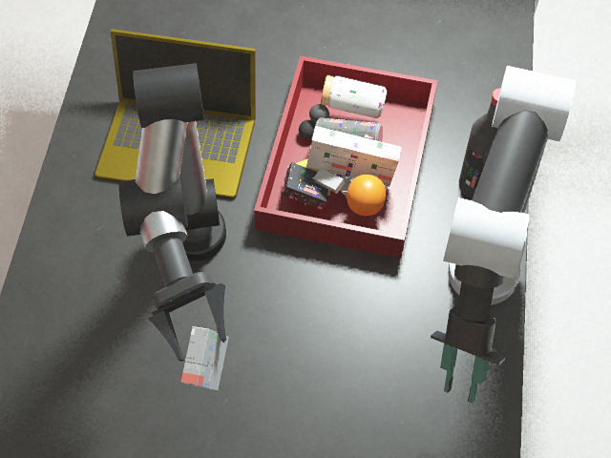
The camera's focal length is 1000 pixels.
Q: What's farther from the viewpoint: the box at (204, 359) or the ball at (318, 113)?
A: ball
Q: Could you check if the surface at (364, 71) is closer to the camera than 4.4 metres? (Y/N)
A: Y
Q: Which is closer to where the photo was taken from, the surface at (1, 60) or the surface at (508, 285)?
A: surface at (508, 285)
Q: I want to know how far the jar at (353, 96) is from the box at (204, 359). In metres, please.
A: 0.76
